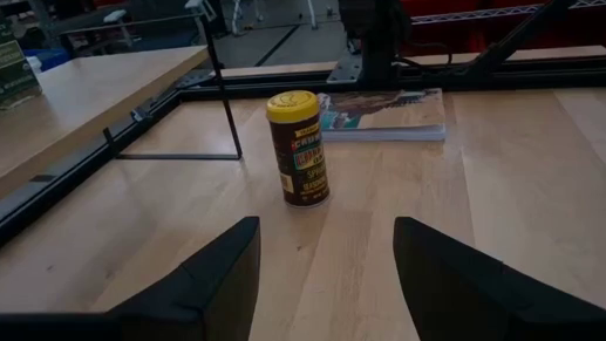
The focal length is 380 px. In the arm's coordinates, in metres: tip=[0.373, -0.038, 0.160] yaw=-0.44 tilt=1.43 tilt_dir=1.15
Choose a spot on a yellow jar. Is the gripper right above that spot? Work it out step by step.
Yellow jar: pixel (299, 147)
Where the gripper would land: below the picture
Gap right in the picture ≈ -0.014 m
Gap up in the picture ≈ 0.236 m
Picture right, in the arm's axes = (cos(yaw), sin(yaw)) = (cos(-0.44), sin(-0.44)) = (0.905, -0.426)
Picture up, in the arm's axes = (-sin(yaw), cos(yaw)) = (0.426, 0.905)
Move = gap right * picture right + gap up * picture up = -0.014 * (0.905, -0.426) + 0.236 * (0.426, 0.905) = (0.088, 0.220) m
Target = tip + move = (0.373, -0.038) + (0.088, 0.220) = (0.461, 0.182) m
Distance to move = sqrt(0.088^2 + 0.220^2) = 0.237 m
Lined up (within 0.02 m)? 0.237 >= 0.02, so no
